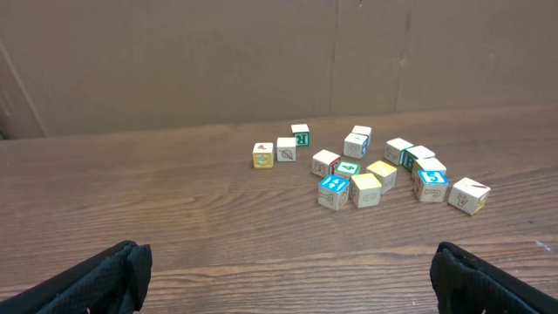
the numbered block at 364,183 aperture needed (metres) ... 0.036
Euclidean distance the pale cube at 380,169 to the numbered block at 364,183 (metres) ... 0.044
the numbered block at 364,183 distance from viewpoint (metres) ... 0.359
